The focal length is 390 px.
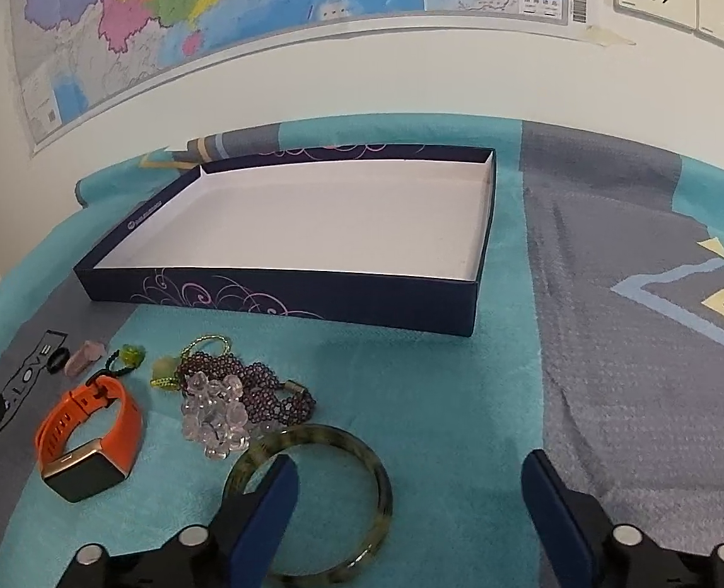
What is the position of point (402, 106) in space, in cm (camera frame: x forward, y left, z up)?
(36.9, -3.6, 19.7)

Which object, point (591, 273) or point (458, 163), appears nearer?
point (591, 273)

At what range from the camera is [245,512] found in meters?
0.08

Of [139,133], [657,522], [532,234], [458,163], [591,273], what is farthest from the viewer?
[139,133]

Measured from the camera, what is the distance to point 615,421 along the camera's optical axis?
12.3 cm

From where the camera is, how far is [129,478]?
137 millimetres

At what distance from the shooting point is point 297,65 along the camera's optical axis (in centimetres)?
37.1

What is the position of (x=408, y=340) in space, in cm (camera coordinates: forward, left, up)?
(17.7, -2.1, -2.1)

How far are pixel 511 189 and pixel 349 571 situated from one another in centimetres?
28.3

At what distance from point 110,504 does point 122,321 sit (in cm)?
13.8

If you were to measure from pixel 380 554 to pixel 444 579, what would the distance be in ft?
0.07

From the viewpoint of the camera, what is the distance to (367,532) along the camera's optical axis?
109 mm

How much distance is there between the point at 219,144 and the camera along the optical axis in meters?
0.43

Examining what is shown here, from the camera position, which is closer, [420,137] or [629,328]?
[629,328]

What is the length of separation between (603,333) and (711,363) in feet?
0.21

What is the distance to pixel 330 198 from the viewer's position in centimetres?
30.8

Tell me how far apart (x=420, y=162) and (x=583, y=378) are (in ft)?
0.74

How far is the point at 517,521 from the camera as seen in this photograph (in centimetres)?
10.2

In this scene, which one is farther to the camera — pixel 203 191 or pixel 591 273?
pixel 203 191

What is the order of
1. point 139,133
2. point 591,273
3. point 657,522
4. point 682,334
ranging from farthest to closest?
point 139,133, point 591,273, point 682,334, point 657,522

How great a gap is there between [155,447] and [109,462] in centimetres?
2.5

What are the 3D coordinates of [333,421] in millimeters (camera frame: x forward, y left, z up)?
(147, 12, -50)

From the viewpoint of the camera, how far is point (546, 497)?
81 mm
